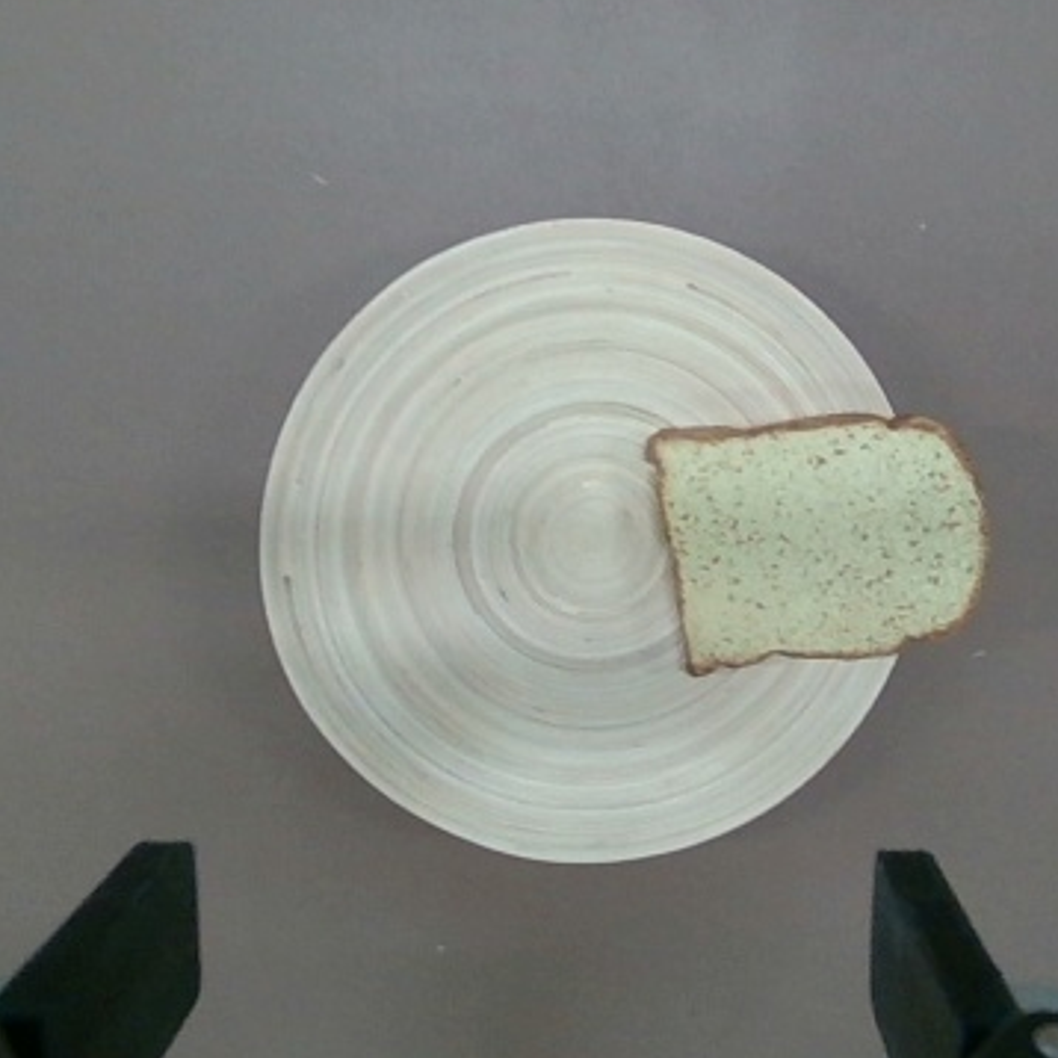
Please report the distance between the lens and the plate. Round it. About 55 cm
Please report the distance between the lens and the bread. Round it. About 51 cm
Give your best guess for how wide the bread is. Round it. About 14 cm
